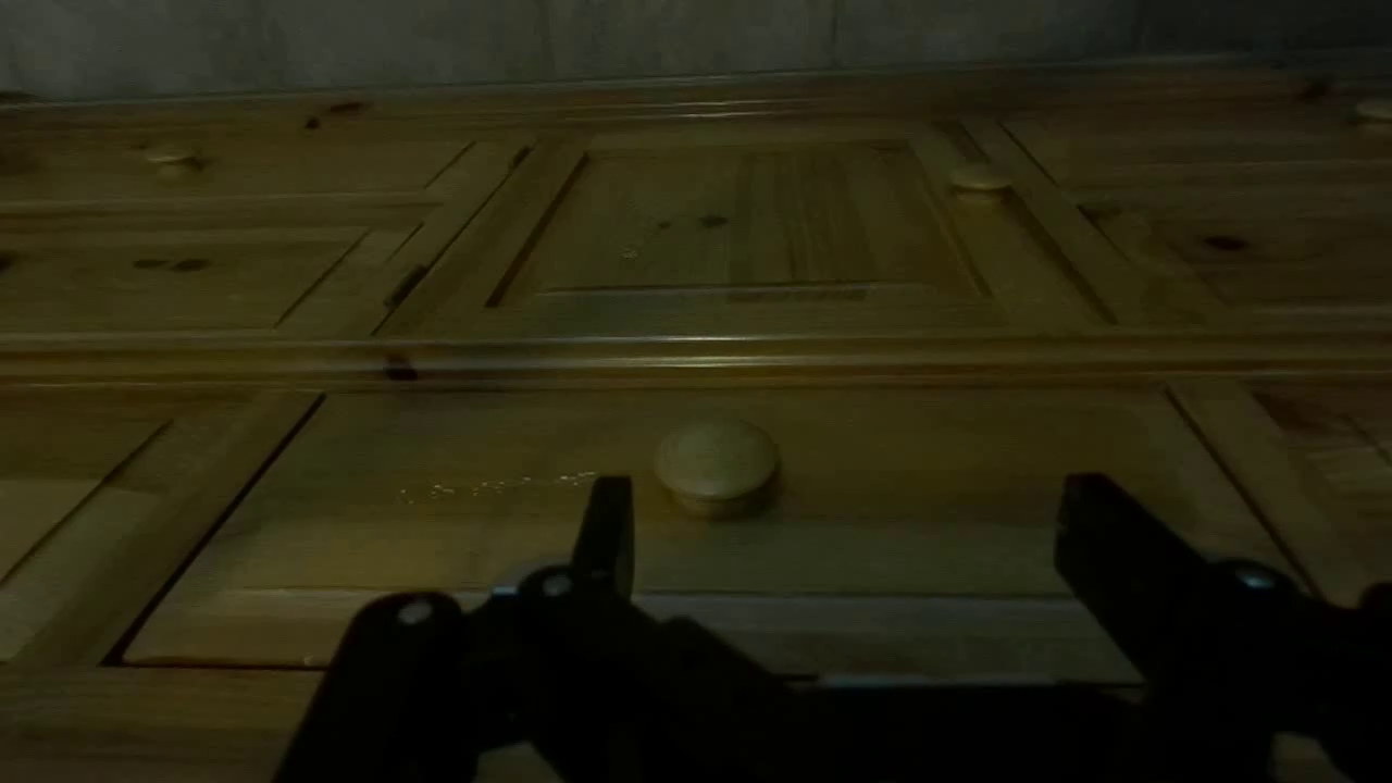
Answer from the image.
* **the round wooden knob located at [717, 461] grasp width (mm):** 46
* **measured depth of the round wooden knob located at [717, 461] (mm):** 288
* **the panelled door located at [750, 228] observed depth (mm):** 530
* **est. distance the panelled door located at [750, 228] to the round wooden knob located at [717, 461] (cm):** 27.8
